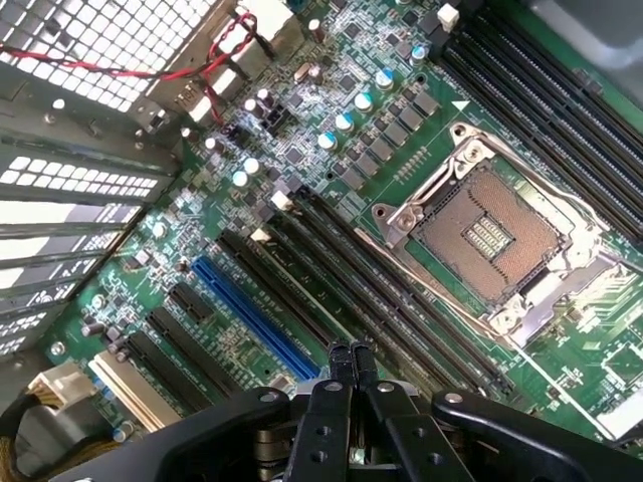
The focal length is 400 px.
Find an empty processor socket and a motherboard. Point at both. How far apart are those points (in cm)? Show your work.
Empty processor socket: pixel (486, 236), depth ≈ 19.7 cm
Motherboard: pixel (332, 152), depth ≈ 20.7 cm
Gap in the image plane ≈ 8.9 cm
Depth gap = 20.7 − 19.7 = 1.0 cm
Straight-line distance = √(gap in the image plane² + depth gap²) = √(8.9² + 1.0²) = 9.0 cm
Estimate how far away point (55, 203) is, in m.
0.162
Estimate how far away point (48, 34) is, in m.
0.127
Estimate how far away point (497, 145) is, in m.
0.190
